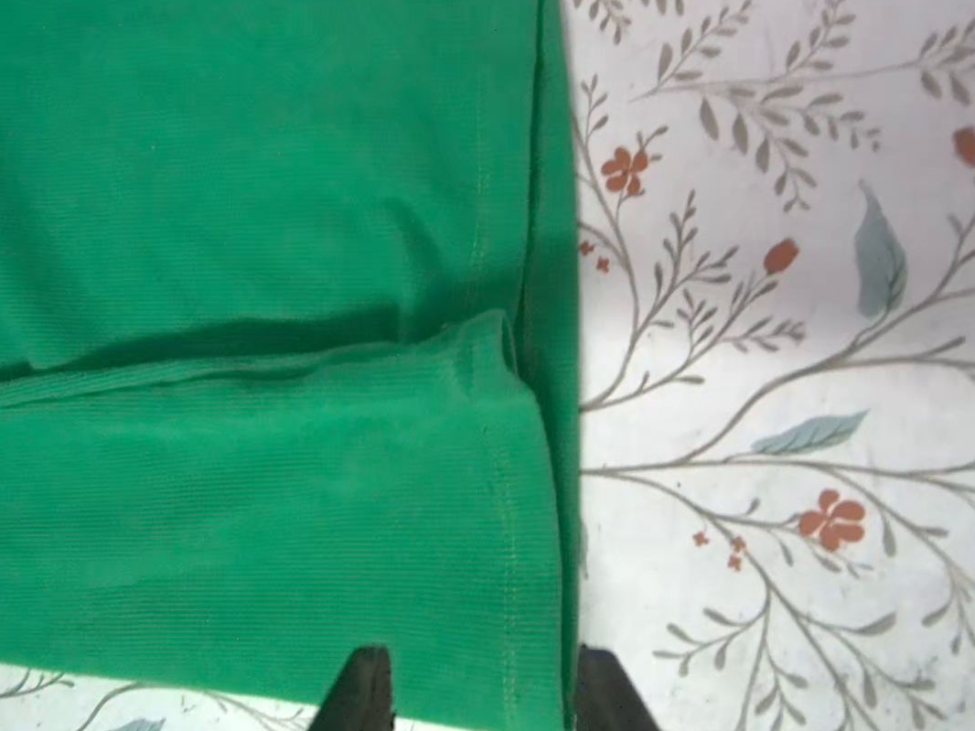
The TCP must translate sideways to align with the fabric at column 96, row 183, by 13.4 centimetres to the left.
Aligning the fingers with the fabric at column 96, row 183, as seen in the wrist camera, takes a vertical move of 3.5 centimetres up.
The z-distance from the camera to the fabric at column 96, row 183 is 21.6 centimetres.
